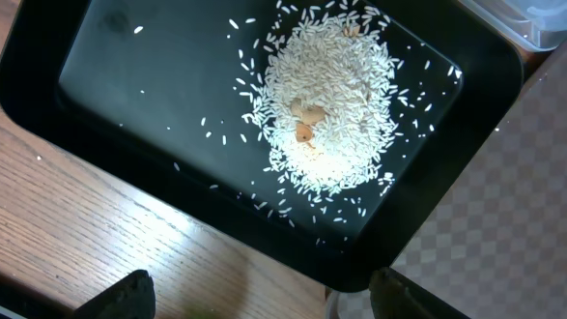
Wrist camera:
[request] Shift needed to aim at the black tray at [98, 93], excluding any forward motion? Report lengths in mm.
[reply] left by 112 mm, then up by 28 mm
[request] How far does the black tray lie from the point of view of this shot? Report lengths in mm.
[reply] 215 mm
